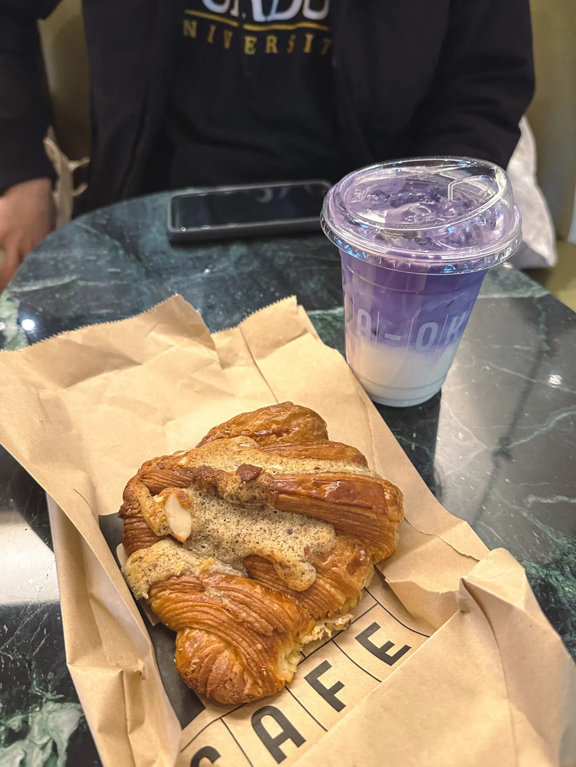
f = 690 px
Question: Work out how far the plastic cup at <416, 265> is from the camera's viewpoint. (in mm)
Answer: 344 millimeters

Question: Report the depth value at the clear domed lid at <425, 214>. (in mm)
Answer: 356 millimeters

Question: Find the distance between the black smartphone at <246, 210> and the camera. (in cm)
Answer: 57.3 centimeters

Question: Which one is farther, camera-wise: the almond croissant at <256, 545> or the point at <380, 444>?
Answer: The point at <380, 444>

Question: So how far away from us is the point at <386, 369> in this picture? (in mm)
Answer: 406 millimeters

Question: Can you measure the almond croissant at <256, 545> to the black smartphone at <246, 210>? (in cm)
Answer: 33.2 centimeters

